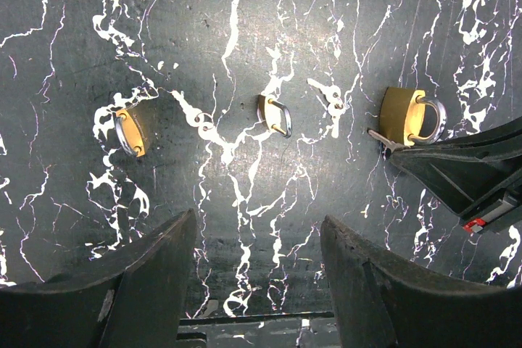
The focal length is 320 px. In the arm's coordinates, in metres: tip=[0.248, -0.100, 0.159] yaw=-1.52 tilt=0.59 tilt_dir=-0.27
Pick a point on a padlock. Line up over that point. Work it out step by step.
Padlock: pixel (402, 112)
Spot straight below the gripper: (225, 146)
Gap right in the picture ≈ 0.152 m
Gap up in the picture ≈ 0.031 m
Picture right, in the arm's axes = (cos(yaw), sin(yaw)) = (cos(-1.52), sin(-1.52)) = (0.051, -0.999)
Picture up, in the arm's axes = (-sin(yaw), cos(yaw)) = (0.999, 0.051)
Move = gap right × picture right + gap up × picture up = 0.152 × (0.051, -0.999) + 0.031 × (0.999, 0.051) = (0.039, -0.150) m
Target = tip + move = (0.248, -0.100) + (0.039, -0.150) = (0.287, -0.250) m
Length of the move = √(0.039² + (-0.150)²) = 0.155 m
Lined up to begin with (within 0.02 m)? 0.155 ≥ 0.02, so no
